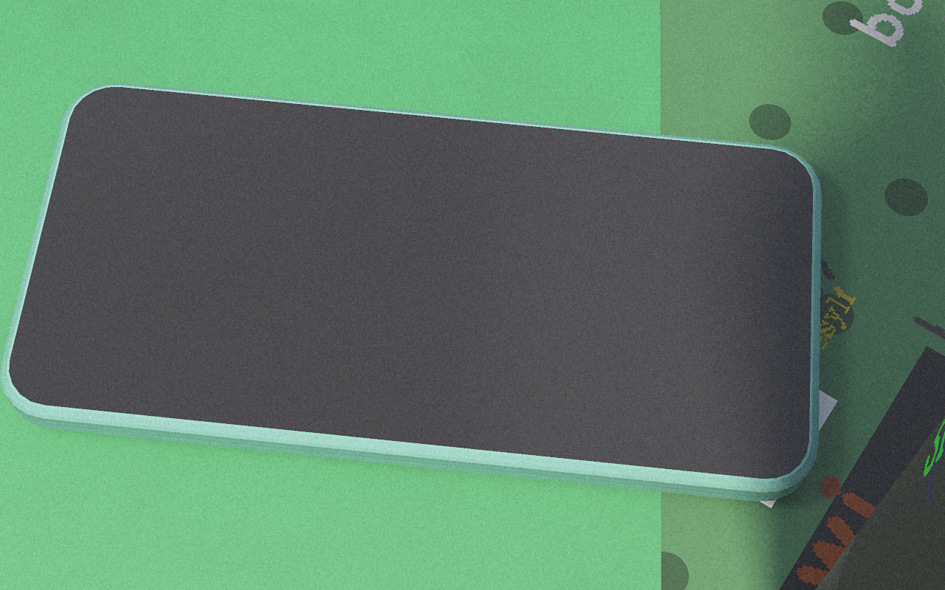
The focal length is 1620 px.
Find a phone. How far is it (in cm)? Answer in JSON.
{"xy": [425, 292], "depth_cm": 29.9}
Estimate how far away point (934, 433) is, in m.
0.207
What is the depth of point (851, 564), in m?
0.236
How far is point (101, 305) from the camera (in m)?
0.297
